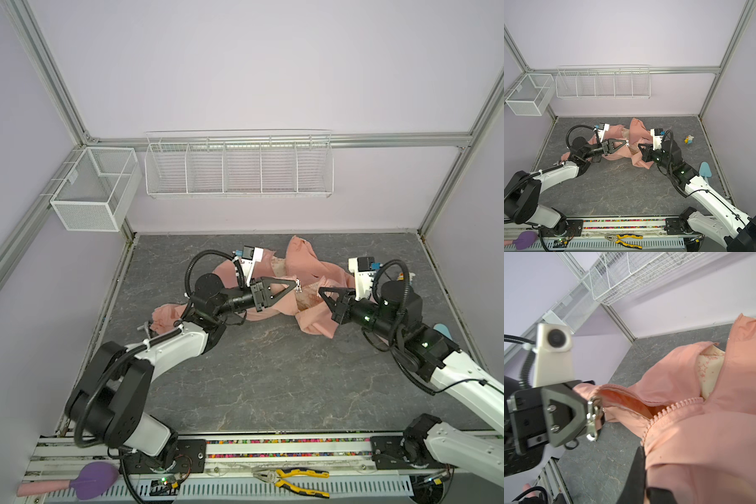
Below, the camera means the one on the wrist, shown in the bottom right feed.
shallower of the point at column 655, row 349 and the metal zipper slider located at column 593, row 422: The metal zipper slider located at column 593, row 422
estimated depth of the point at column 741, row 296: 41 cm
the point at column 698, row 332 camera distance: 54 cm
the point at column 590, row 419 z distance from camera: 13 cm
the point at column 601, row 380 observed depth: 85 cm
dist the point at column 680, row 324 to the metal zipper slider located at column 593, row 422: 63 cm
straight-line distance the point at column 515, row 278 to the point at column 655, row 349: 61 cm
